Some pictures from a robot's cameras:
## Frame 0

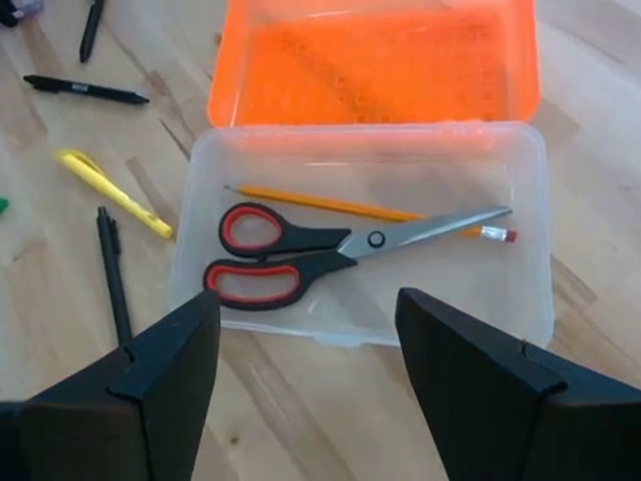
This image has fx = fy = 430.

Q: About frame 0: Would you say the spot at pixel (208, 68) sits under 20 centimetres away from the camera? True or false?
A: false
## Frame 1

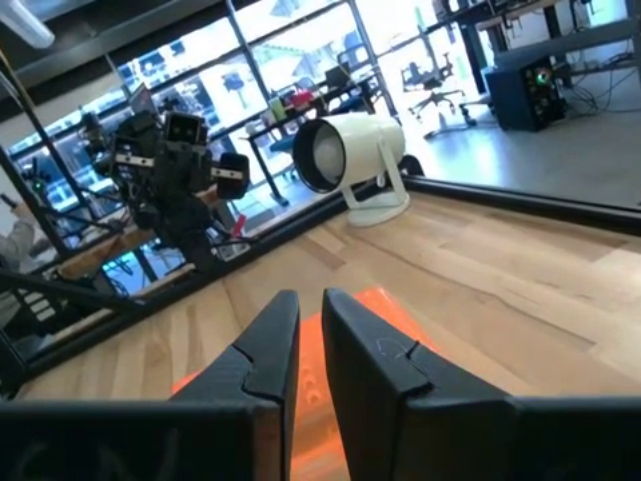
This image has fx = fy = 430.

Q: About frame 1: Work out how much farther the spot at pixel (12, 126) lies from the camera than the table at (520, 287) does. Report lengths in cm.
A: Just about 237.8 centimetres.
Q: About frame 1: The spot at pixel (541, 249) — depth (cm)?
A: Around 44.6 centimetres.
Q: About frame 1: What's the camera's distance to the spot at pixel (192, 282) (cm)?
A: About 71.2 centimetres.
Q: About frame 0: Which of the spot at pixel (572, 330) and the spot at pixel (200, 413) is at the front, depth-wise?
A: Closer: the spot at pixel (200, 413)
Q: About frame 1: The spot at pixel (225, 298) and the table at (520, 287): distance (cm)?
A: About 39.6 centimetres apart.
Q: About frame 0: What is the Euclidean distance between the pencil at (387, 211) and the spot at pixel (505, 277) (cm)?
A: The distance is about 8.0 centimetres.
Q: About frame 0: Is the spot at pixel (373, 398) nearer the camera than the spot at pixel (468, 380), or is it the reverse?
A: Should be the spot at pixel (468, 380).
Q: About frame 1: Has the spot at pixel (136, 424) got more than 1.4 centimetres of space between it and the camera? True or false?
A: true
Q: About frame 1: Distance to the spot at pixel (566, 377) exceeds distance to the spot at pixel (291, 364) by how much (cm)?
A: The gap is 22.4 centimetres.
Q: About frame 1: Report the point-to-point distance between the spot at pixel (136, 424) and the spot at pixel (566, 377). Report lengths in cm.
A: 32.9 centimetres or so.
